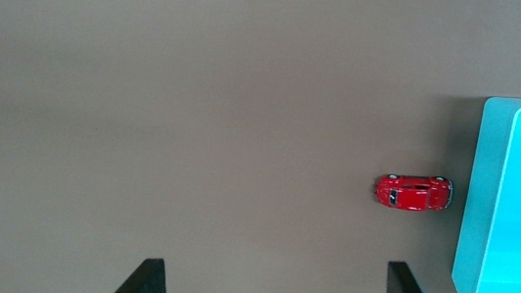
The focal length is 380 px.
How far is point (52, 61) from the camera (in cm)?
52.6
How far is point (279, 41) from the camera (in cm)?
51.0
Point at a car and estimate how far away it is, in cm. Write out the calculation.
Location: (405, 193)
Opposite edges: (374, 190), (451, 195)
Size in the image = sqrt((451 - 374)^2 + (195 - 190)^2) = 77 px
True size ≈ 11.1 cm
Distance from the camera = focal length * true size / size in the image = 380 * 11.1 / 77 = 54.8 cm
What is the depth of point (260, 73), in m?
0.523
